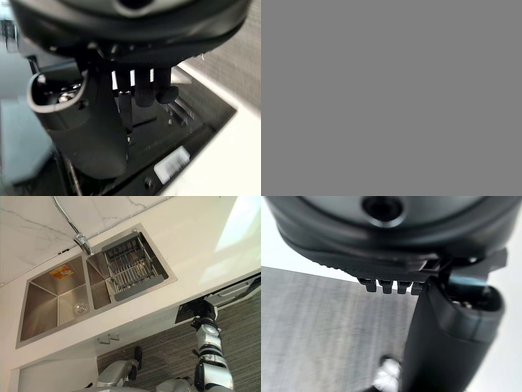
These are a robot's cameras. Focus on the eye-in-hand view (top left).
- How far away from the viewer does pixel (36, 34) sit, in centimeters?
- 4.3 centimeters
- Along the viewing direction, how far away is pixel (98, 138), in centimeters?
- 6.6 centimeters
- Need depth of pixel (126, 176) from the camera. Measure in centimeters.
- 15.9 centimeters
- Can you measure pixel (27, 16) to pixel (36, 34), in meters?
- 0.006 meters
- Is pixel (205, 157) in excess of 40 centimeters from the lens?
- No
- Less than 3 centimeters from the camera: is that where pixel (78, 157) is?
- No
